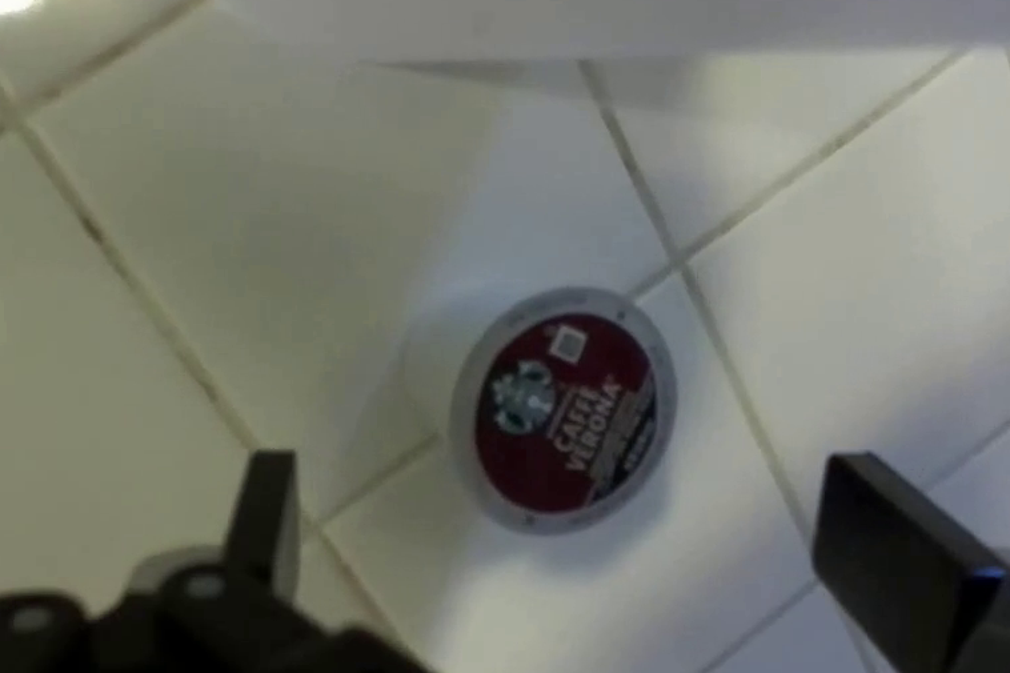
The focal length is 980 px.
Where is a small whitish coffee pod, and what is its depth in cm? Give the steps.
Location: (540, 376)
Edge pixels: (448, 453), (659, 334)
Apparent size = √((659 − 448)² + (453 − 334)²) = 242 px
Physical size ≈ 4.9 cm
Distance = focal length × physical size / apparent size = 980 × 4.9 / 242 = 19.8 cm
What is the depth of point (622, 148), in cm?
23.1
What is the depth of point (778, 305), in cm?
25.7
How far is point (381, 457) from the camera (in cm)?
23.2
